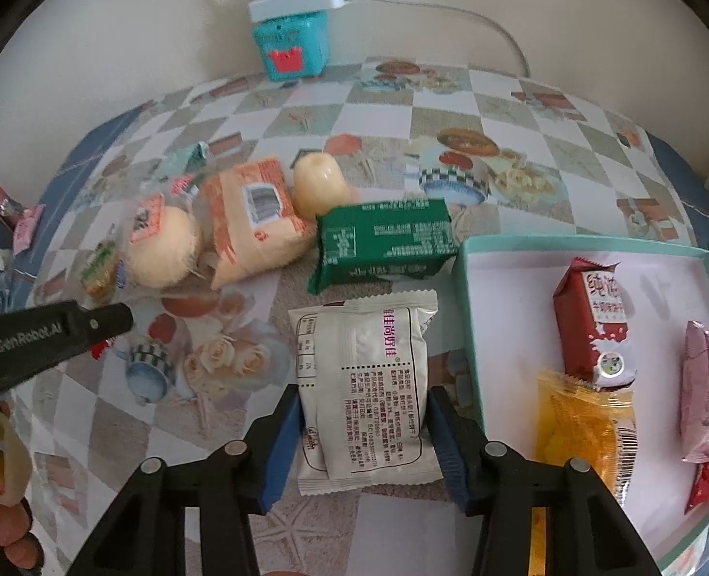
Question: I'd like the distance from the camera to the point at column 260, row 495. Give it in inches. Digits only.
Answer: 2.3

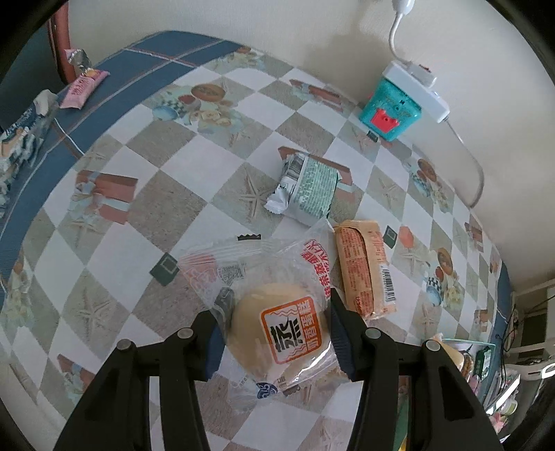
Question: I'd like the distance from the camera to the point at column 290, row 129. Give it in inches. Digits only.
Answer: 9.6

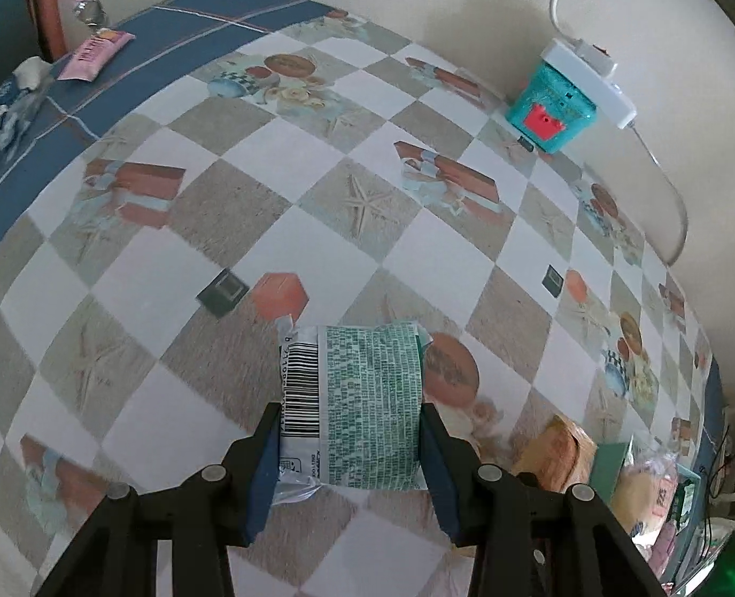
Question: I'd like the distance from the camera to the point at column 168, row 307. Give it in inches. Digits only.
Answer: 6.1

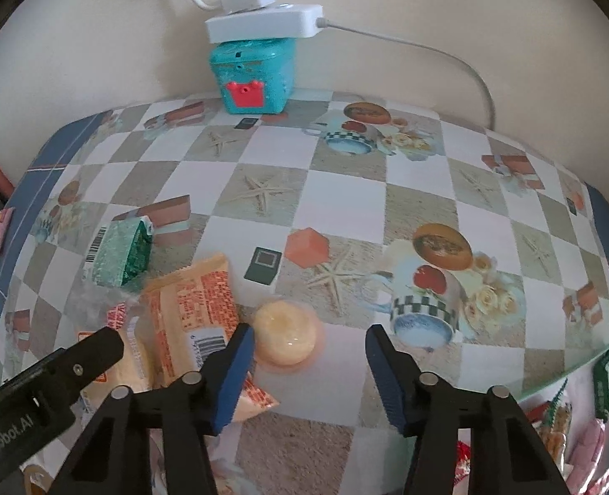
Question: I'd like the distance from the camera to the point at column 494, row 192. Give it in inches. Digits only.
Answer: 8.0

